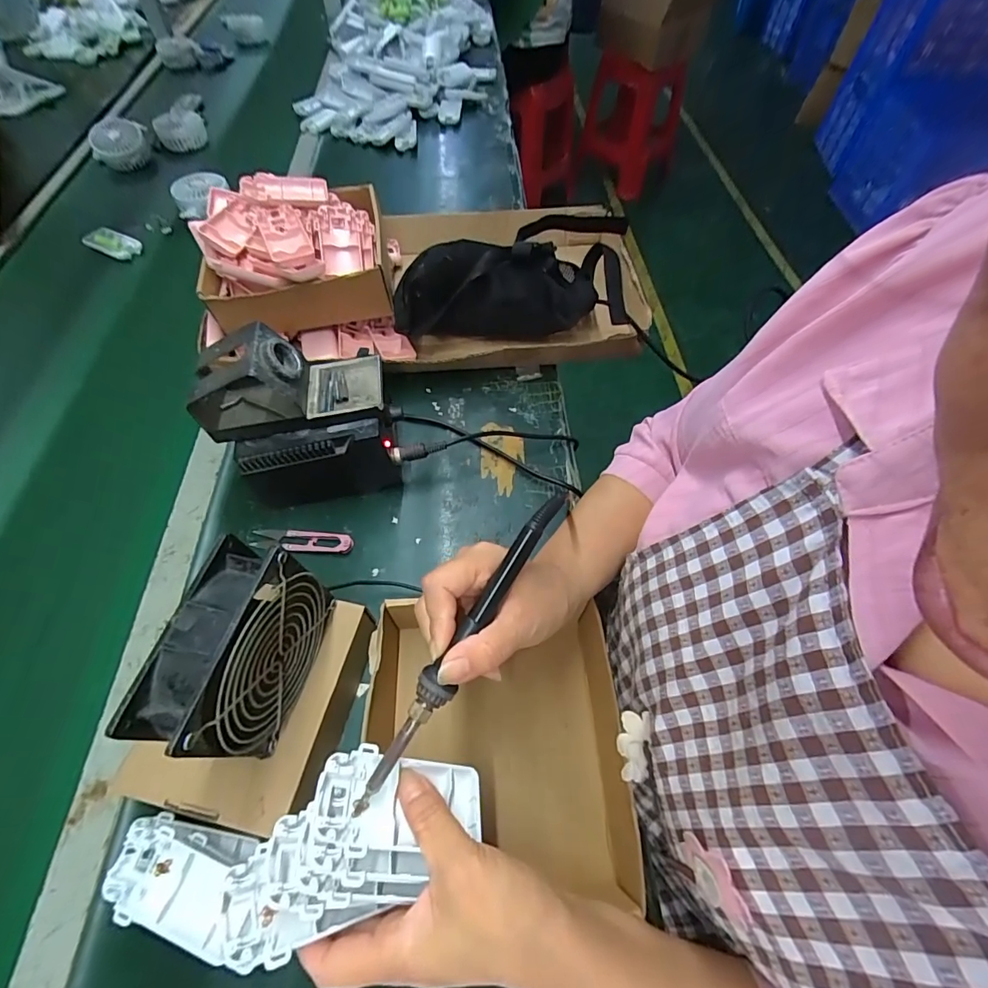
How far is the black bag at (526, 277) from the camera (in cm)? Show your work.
Opposite edges: (392, 298), (622, 287)
Actual size parallel to the image plane ≈ 31.0 cm
Size in pixels = √((622 − 392)² + (298 − 287)²) = 230 px
Focal length ≈ 460 px
Distance = focal length × actual size / size in pixels = 460 × 31.0 / 230 = 62.0 cm
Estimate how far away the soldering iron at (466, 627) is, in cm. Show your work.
Opposite edges: (552, 495), (359, 814)
Actual size parallel to the image plane ≈ 22.3 cm
Size in pixels = √((552 − 359)² + (814 − 495)²) = 373 px
Distance = focal length × actual size / size in pixels = 460 × 22.3 / 373 = 27.5 cm
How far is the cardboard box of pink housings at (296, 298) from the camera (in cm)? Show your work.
Opposite edges: (197, 292), (387, 255)
Actual size parallel to the image plane ≈ 24.1 cm
Size in pixels = √((387 − 197)² + (292 − 255)²) = 194 px
Distance = focal length × actual size / size in pixels = 460 × 24.1 / 194 = 57.1 cm
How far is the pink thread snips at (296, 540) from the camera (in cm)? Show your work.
Opposite edges: (252, 536), (352, 538)
Actual size parallel to the image plane ≈ 10.2 cm
Size in pixels = √((352 − 252)² + (538 − 536)²) = 100 px
Distance = focal length × actual size / size in pixels = 460 × 10.2 / 100 = 46.9 cm
